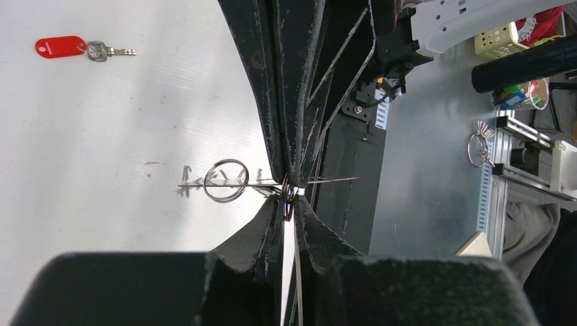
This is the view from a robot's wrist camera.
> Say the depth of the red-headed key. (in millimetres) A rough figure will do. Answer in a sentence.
I'd estimate 340 mm.
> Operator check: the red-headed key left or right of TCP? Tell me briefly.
Hmm, left.
